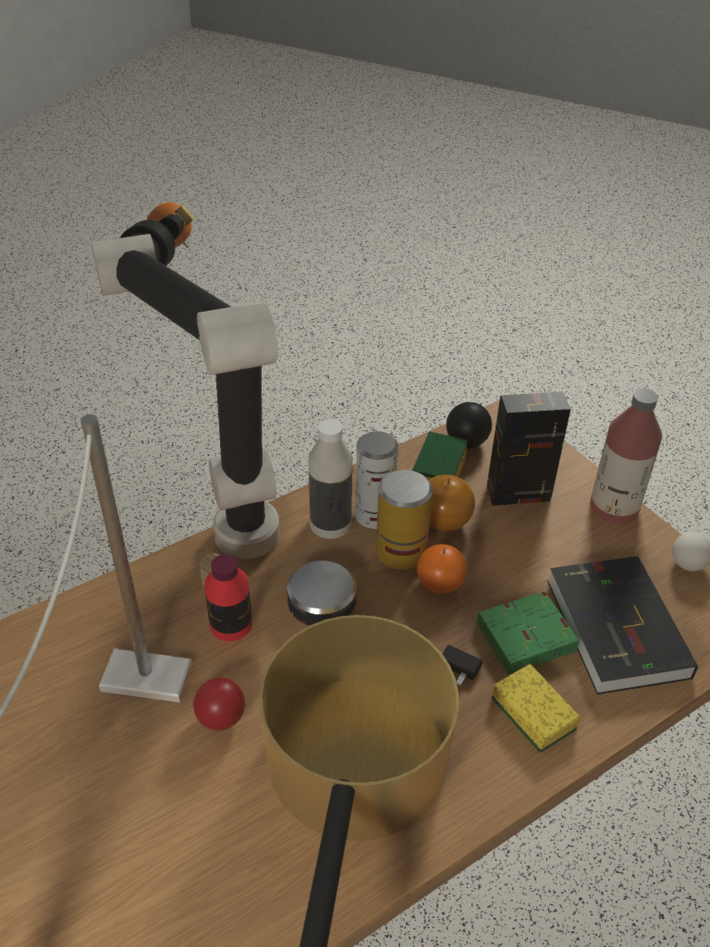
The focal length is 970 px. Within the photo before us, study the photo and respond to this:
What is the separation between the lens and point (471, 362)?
2770mm

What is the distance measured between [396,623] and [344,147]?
3.108 m

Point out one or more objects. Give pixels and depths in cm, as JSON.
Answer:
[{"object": "bottle", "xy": [330, 482], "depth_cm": 120.8}, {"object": "book", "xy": [620, 625], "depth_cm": 114.8}]

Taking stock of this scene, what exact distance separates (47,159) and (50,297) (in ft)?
3.194

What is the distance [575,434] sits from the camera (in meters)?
2.545

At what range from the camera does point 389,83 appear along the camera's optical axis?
4.265 metres

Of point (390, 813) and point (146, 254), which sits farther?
point (146, 254)

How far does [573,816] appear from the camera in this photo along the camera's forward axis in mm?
1762

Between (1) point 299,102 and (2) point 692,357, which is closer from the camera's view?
(2) point 692,357

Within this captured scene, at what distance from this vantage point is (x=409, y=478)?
46.78 inches

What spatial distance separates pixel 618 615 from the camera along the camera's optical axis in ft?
3.805

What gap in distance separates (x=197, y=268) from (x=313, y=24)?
1.969m

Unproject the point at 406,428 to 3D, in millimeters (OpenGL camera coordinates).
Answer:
(136, 118, -2551)

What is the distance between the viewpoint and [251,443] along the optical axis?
1.119 meters

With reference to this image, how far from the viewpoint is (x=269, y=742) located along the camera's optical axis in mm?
941

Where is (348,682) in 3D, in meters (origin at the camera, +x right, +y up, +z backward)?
(-0.007, -0.240, -1.110)

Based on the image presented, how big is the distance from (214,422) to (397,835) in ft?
5.601

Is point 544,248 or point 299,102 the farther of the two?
point 299,102
